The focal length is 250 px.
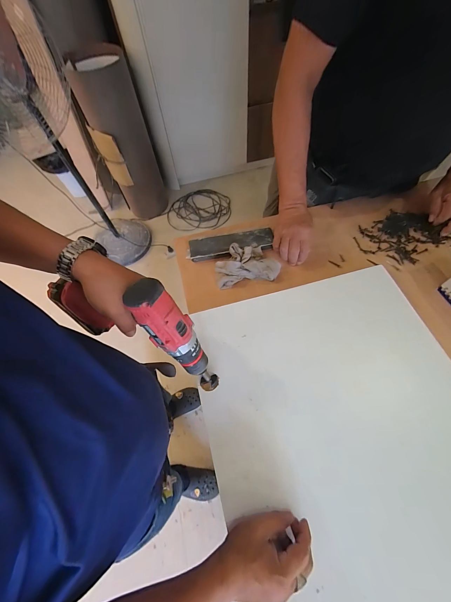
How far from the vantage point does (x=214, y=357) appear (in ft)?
1.66

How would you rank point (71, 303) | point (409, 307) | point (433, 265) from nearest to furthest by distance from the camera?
point (71, 303), point (409, 307), point (433, 265)

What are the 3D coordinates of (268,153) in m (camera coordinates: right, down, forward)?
(0.323, -1.097, 1.873)

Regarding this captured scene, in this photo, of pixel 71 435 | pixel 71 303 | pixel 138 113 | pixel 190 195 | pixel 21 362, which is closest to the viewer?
pixel 21 362

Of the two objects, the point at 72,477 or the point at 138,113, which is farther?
the point at 138,113

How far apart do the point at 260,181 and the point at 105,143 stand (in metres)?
1.16

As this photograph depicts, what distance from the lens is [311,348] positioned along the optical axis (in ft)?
1.82

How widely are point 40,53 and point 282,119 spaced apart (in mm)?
1157

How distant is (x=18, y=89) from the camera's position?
94.6 centimetres

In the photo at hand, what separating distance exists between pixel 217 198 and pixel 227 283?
149.5cm

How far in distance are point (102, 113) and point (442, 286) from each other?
5.408ft

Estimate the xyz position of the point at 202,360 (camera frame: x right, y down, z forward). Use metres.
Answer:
(-0.037, 0.096, 0.405)

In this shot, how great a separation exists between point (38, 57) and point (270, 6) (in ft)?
3.34

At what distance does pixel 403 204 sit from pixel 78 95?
1.59 meters

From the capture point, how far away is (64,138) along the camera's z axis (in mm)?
1474

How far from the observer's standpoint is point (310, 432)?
1.569 feet

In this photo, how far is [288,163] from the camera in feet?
1.86

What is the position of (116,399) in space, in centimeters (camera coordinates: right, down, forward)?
(-11.5, 10.4, 26.6)

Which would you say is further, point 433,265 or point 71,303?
point 433,265

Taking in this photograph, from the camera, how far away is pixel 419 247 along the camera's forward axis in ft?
2.06

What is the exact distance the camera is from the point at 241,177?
6.581ft

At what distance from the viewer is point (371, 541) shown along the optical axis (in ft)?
1.24
